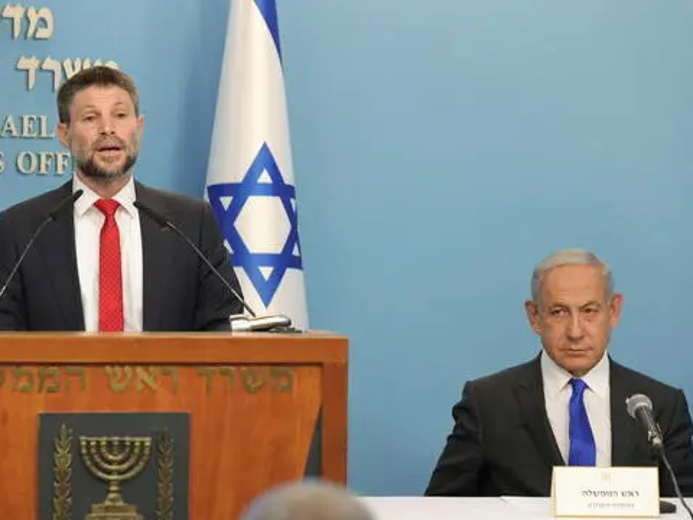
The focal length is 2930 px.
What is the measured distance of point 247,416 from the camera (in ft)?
16.7

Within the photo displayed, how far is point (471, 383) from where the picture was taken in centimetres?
854

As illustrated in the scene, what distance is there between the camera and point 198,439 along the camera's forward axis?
5.04 meters

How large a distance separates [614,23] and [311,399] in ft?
22.2

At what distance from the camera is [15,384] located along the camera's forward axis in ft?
16.3

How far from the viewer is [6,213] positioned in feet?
24.5

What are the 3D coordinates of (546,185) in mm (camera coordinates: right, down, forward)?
(793, -295, 11619)

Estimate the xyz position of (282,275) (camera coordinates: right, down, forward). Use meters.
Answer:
(-0.23, 0.05, 10.37)

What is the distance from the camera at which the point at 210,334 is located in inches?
203

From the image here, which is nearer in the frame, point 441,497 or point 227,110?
point 441,497

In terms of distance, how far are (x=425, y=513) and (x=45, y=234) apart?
124cm

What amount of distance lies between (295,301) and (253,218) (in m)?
0.33

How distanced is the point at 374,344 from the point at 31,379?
651 centimetres

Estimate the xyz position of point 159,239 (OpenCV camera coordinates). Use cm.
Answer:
(-46, -5, 721)

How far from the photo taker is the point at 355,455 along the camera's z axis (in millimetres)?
11446

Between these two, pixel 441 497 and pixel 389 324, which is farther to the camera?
pixel 389 324

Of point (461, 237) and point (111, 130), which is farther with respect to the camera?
point (461, 237)

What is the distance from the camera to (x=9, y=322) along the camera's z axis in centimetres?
684

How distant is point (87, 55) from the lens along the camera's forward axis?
11.0 metres

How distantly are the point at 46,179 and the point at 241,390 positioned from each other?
5928 millimetres

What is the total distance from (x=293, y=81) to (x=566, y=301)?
3.16 metres
